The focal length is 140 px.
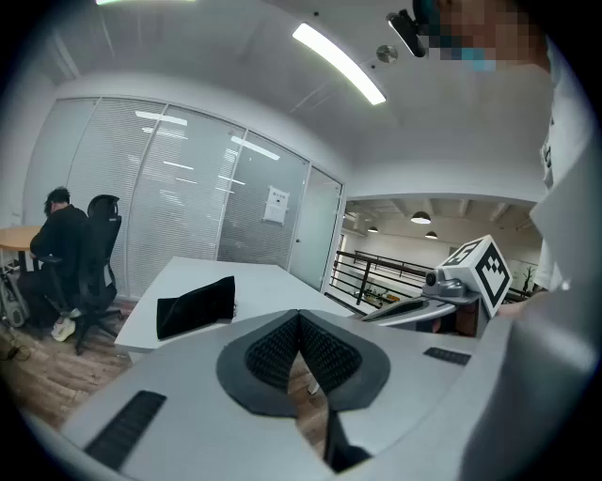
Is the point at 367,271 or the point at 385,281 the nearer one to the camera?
the point at 367,271

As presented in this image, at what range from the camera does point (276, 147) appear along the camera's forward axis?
5.892ft

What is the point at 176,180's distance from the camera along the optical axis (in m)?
1.19

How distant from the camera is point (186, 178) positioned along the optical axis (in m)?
1.25

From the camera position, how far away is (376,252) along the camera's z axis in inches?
159.21

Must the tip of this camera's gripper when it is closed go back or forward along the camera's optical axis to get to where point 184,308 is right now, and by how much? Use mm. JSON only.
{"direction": "forward", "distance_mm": 241}

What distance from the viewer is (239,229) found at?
5.489ft

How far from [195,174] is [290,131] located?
5.031 feet

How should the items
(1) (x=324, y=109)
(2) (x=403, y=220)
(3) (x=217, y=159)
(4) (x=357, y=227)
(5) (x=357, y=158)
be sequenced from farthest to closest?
1. (4) (x=357, y=227)
2. (2) (x=403, y=220)
3. (5) (x=357, y=158)
4. (1) (x=324, y=109)
5. (3) (x=217, y=159)

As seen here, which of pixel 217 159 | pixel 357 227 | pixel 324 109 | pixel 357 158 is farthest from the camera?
pixel 357 227

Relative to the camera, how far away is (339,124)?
2.44 meters

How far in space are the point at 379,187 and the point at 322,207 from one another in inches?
44.28

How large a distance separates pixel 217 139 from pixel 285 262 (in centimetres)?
192.2

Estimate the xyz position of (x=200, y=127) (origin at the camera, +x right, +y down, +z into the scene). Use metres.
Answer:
(-1.173, -1.334, 1.216)

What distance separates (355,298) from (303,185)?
2351 millimetres

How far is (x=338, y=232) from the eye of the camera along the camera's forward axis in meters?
2.76

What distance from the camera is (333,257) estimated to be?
2.75 metres

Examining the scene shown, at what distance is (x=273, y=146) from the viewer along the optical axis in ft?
5.81

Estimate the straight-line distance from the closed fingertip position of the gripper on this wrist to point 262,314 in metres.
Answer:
0.55

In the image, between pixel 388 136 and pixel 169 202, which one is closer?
pixel 169 202

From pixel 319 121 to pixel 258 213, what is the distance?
2.12 meters

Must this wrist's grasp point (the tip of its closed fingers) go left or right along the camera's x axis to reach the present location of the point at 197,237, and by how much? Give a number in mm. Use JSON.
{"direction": "left", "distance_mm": 1159}

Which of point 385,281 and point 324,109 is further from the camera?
point 385,281

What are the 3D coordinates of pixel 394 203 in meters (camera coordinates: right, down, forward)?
(2.485, -0.935, 3.244)

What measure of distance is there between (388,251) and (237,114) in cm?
466.2

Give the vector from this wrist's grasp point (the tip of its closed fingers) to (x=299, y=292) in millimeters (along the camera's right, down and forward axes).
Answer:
(-7, 293, 769)

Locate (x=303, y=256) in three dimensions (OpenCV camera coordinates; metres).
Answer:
(0.065, 0.290, 2.388)
